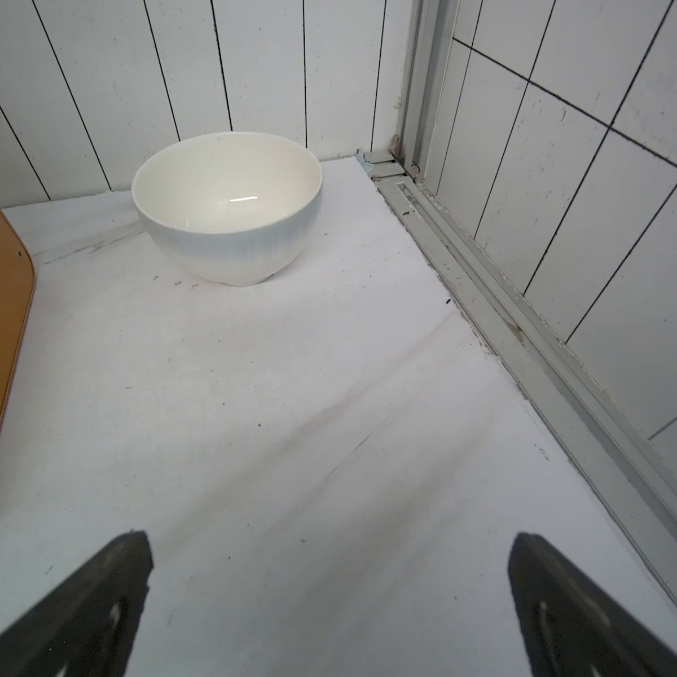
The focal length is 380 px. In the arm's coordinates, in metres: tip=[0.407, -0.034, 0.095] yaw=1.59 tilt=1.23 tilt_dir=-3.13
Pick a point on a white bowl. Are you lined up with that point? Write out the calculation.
White bowl: pixel (225, 191)
Spot straight below the gripper: (331, 621)
Gap right in the picture ~ -0.084 m
Gap up in the picture ~ 0.246 m
Picture right, in the arm's axes = (cos(yaw), sin(yaw)) = (cos(1.59), sin(1.59)) = (-0.019, 1.000)
Picture up, in the arm's axes = (-sin(yaw), cos(yaw)) = (-1.000, -0.019)
Move = gap right * picture right + gap up * picture up = -0.084 * (-0.019, 1.000) + 0.246 * (-1.000, -0.019) = (-0.244, -0.089) m
Goal = tip + move = (0.407, -0.034) + (-0.244, -0.089) = (0.163, -0.123) m
Distance to move = sqrt((-0.244)**2 + (-0.089)**2) = 0.260 m
Lined up (within 0.02 m)? 0.260 >= 0.02, so no
